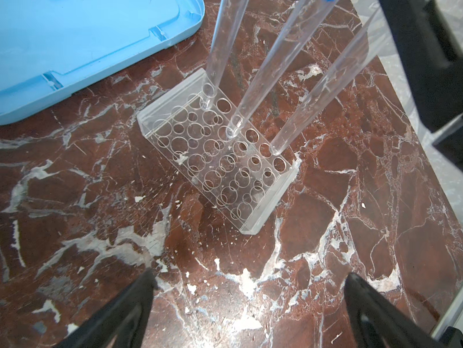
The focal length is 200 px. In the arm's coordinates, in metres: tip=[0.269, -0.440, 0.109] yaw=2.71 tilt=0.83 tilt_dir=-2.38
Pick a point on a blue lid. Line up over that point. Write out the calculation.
Blue lid: pixel (47, 46)
Going straight down, the gripper lands at: (206, 263)
Gap right in the image ≈ -0.148 m
Gap up in the image ≈ 0.170 m
Image right, in the arm's axes = (cos(yaw), sin(yaw)) = (cos(2.71), sin(2.71)) = (-0.908, 0.418)
Image up, in the arm's axes = (-sin(yaw), cos(yaw)) = (-0.418, -0.908)
Move = gap right × image right + gap up × image up = -0.148 × (-0.908, 0.418) + 0.170 × (-0.418, -0.908) = (0.063, -0.216) m
Goal = tip + move = (0.269, -0.440) + (0.063, -0.216) = (0.332, -0.656) m
Length of the move = √(0.063² + (-0.216)²) = 0.225 m
Lined up before the move (within 0.02 m)? 0.225 ≥ 0.02, so no
